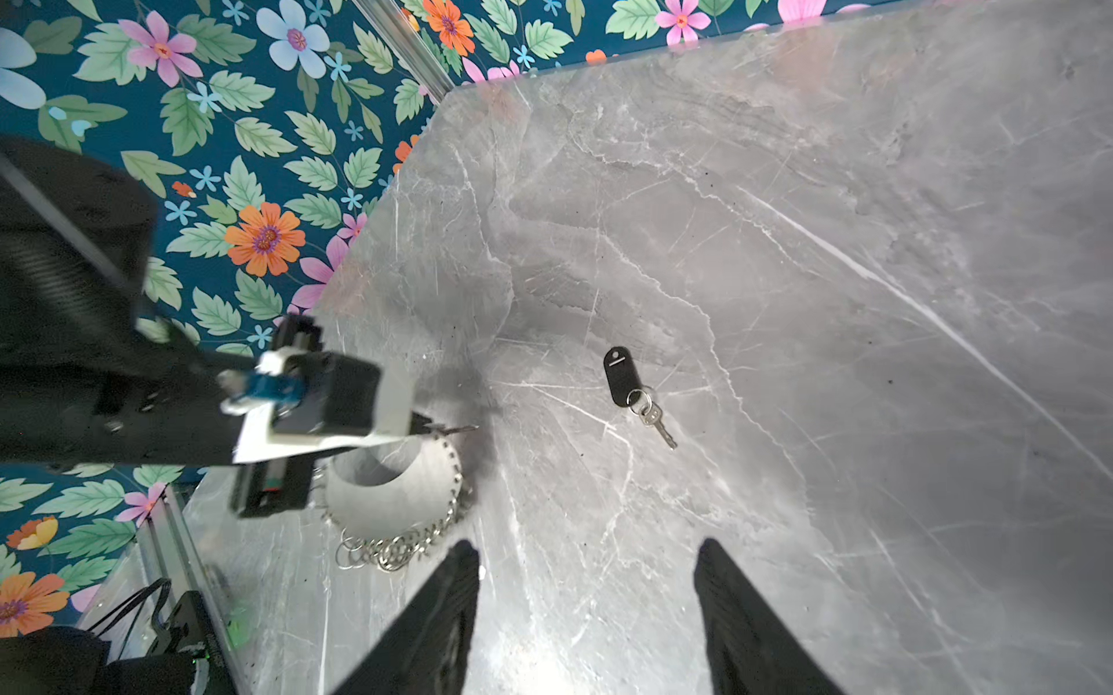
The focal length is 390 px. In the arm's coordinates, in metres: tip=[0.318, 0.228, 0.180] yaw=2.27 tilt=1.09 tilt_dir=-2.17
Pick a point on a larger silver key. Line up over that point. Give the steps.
Larger silver key: at (651, 413)
Going straight down, the gripper lands at: (715, 575)
Gap right in the image ≈ -0.026 m
Gap up in the image ≈ 0.092 m
Image right, in the arm's axes = (cos(yaw), sin(yaw)) = (cos(2.27), sin(2.27)) = (-0.644, 0.765)
Image up, in the arm's axes = (-sin(yaw), cos(yaw)) = (-0.765, -0.644)
Move = gap right · image right + gap up · image up = -0.026 · (-0.644, 0.765) + 0.092 · (-0.765, -0.644) = (-0.054, -0.079) m
Target = tip + move = (0.318, 0.228) + (-0.054, -0.079) = (0.264, 0.149) m
Distance to move = √((-0.054)² + (-0.079)²) = 0.096 m
Lined up to begin with (within 0.02 m)? 0.096 ≥ 0.02, so no
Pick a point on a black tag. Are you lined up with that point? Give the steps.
Black tag: at (620, 370)
Going straight down, the gripper lands at: (715, 575)
Gap right in the image ≈ -0.045 m
Gap up in the image ≈ 0.128 m
Image right, in the arm's axes = (cos(yaw), sin(yaw)) = (cos(2.27), sin(2.27)) = (-0.644, 0.765)
Image up, in the arm's axes = (-sin(yaw), cos(yaw)) = (-0.765, -0.644)
Move = gap right · image right + gap up · image up = -0.045 · (-0.644, 0.765) + 0.128 · (-0.765, -0.644) = (-0.069, -0.117) m
Target = tip + move = (0.318, 0.228) + (-0.069, -0.117) = (0.249, 0.111) m
Distance to move = √((-0.069)² + (-0.117)²) = 0.136 m
Lined up (within 0.02 m)? 0.136 ≥ 0.02, so no
